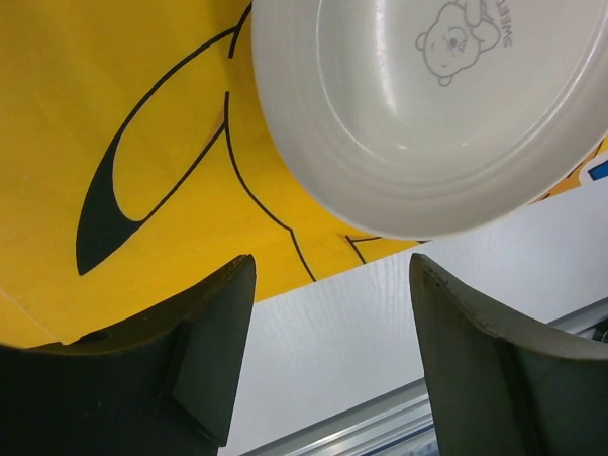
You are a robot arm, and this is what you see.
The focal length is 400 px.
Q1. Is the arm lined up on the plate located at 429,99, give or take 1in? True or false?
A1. False

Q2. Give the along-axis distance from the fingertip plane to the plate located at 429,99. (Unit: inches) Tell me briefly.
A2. 3.4in from the fingertips.

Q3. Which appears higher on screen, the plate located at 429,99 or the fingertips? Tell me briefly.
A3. The plate located at 429,99 is higher in the image.

